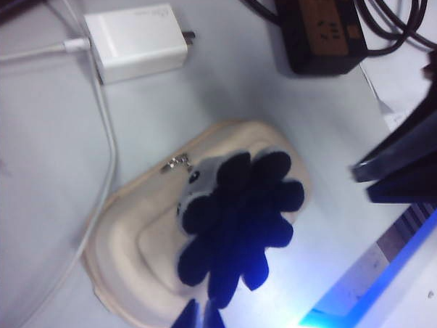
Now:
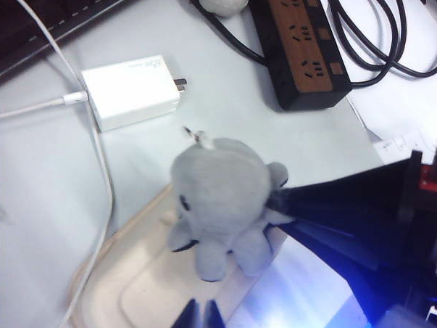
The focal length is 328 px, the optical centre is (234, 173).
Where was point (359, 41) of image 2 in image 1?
[377, 7]
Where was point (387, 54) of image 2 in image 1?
[405, 23]
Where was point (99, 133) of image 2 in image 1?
[102, 86]
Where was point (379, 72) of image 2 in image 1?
[395, 41]
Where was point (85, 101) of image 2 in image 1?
[87, 49]
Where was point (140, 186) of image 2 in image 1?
[144, 144]
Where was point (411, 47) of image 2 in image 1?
[429, 17]
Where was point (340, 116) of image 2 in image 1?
[353, 84]
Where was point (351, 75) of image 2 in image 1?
[367, 41]
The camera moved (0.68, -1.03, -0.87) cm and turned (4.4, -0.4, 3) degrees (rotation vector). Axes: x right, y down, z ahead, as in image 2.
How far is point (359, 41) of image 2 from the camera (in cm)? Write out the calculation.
In image 1: (377, 7)
Lens distortion: small
With the camera's turn undone = (377, 7) rotated by (-4.4, 0.4, -3) degrees = (367, 30)
Disparity in y = 30 − 41 = -11 px
Pixels from centre = 30 − 173 = -143 px
Depth = (focal length × move down − pixels from centre × move ahead) ÷ disparity = (328 × (-1.03) − (-143) × (-0.87)) ÷ (-11) = (-337.84 − 124.41) ÷ (-11) = -462.25 ÷ (-11) = 42.0 cm
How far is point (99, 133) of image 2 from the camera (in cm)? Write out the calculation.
In image 1: (102, 86)
Lens distortion: small
With the camera's turn undone = (102, 86) rotated by (-4.4, 0.4, -3) degrees = (103, 119)
Disparity in y = 119 − 133 = -14 px
Pixels from centre = 119 − 173 = -54 px
Depth = (focal length × move down − pixels from centre × move ahead) ÷ disparity = (328 × (-1.03) − (-54) × (-0.87)) ÷ (-14) = (-337.84 − 46.98) ÷ (-14) = -384.82 ÷ (-14) = 27.5 cm
